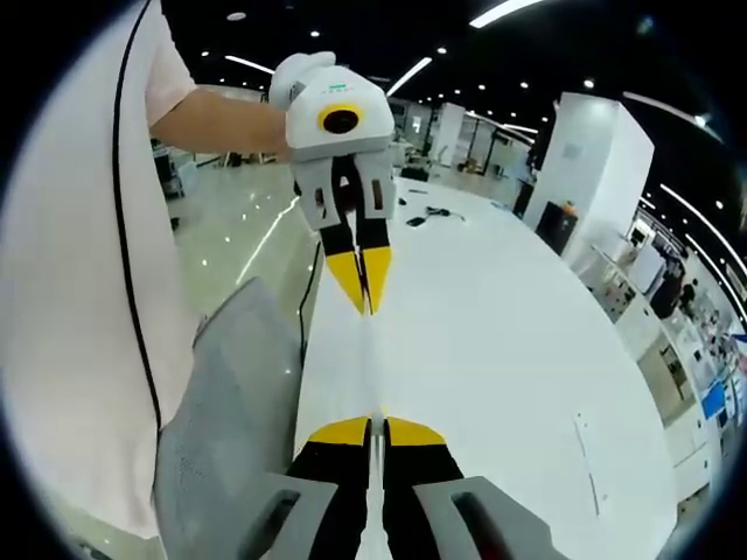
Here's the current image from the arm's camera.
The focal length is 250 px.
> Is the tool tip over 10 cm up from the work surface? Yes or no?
Yes.
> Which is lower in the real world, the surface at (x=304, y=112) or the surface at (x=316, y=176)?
surface at (x=316, y=176)
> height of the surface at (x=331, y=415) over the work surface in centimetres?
0.0
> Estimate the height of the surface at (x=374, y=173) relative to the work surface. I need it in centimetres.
33.0
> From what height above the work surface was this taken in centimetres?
37.2
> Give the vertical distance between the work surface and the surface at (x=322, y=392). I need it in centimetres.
0.0
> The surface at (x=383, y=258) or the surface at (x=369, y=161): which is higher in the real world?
surface at (x=369, y=161)
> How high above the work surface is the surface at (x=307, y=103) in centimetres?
38.1
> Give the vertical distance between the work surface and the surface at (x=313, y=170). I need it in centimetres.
32.8
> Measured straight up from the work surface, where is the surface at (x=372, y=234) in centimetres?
29.2
